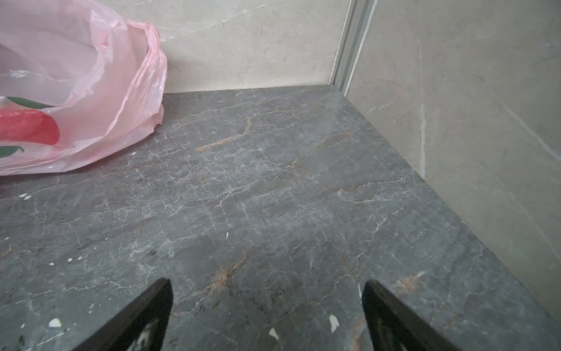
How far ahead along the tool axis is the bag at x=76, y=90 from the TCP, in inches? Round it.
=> 6 in.
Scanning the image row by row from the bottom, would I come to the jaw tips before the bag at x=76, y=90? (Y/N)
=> Y.
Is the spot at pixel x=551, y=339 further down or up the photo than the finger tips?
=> Down.
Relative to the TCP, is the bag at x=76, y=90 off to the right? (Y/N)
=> N.
